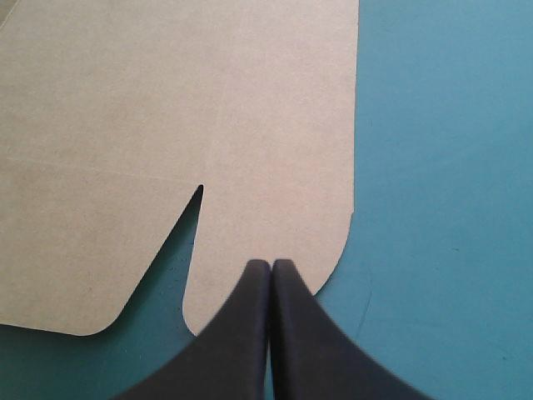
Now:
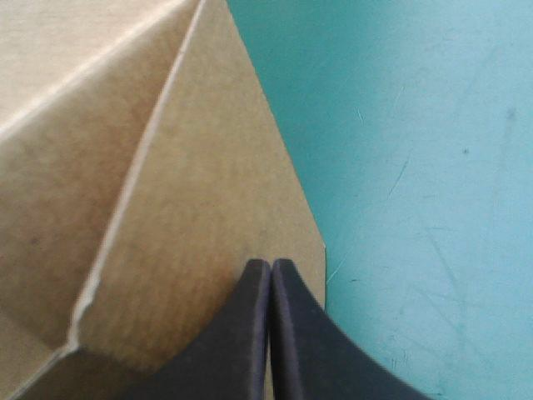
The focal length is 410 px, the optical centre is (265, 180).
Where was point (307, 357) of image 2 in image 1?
on the gripper
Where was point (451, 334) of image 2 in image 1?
[306, 142]
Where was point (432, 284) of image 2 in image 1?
[293, 115]
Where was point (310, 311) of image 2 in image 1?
on the gripper
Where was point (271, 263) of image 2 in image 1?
on the gripper
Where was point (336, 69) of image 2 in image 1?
out of view
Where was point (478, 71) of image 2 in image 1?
out of view
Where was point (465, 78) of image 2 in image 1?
out of view
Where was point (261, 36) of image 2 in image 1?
out of view
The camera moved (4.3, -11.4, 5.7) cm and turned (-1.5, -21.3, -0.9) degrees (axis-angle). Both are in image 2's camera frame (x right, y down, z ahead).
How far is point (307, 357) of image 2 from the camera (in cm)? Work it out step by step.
Match in image 1: it moves with the camera, so can't triangulate
Estimated depth ≈ 7.2 cm
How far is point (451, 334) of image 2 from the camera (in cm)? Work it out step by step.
Match in image 1: (306, 142)
Lens distortion: small
Corrected for the turn = (306, 142) rotated by (1.5, 21.3, 0.9) degrees = (475, 128)
Disparity in y = 128 - 334 = -206 px
Pixels from centre = 128 - 180 = -52 px
Depth = (focal length · move down - pixels from centre · move ahead) / disparity = (410 · (-11.4) - (-52) · 5.7) / (-206) = (-4674 - (-296.4)) / (-206) = -4377.6 / (-206) = 21.3 cm
